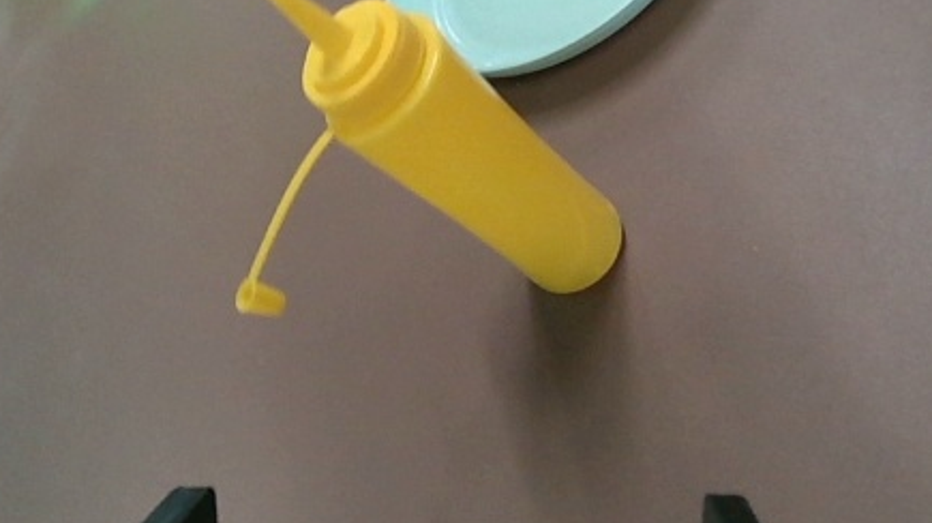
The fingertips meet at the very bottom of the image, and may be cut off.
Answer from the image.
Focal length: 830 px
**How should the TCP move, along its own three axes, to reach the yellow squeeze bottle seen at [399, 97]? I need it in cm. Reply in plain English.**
To get to the yellow squeeze bottle seen at [399, 97]: 2.4cm left, 8.3cm up and 8.9cm forward.

